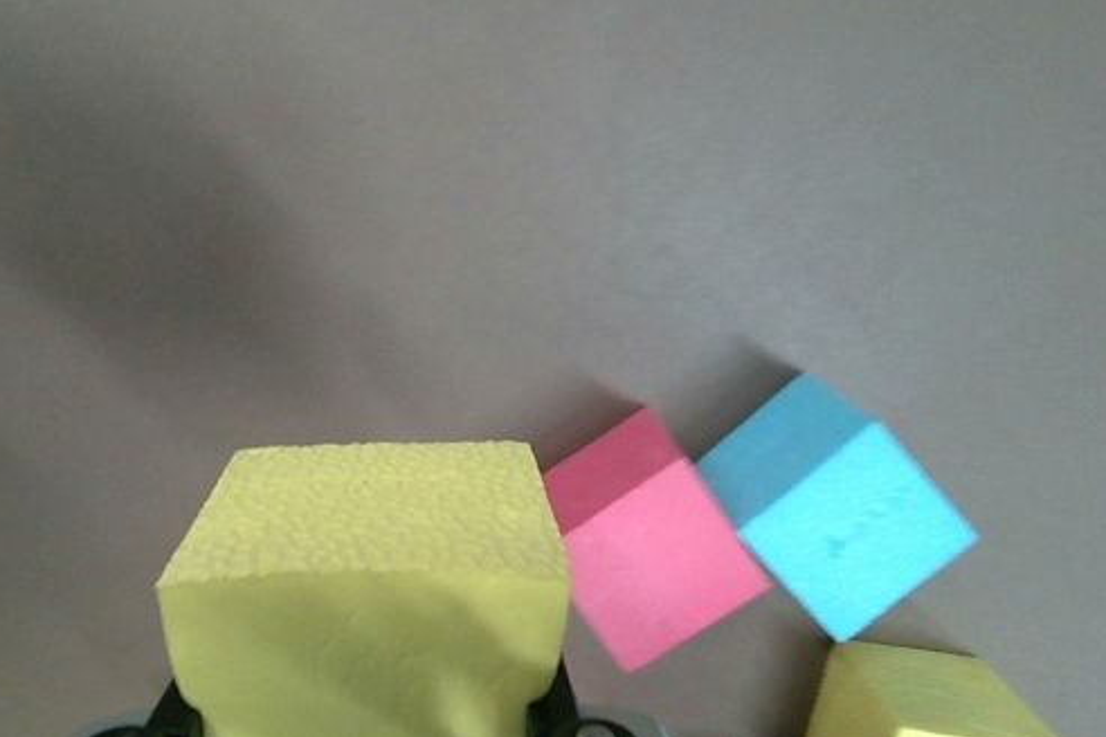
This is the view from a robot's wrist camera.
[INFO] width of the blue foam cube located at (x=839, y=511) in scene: 8cm
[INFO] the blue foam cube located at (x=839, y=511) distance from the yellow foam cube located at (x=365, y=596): 22cm
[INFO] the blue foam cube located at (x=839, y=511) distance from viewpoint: 29cm
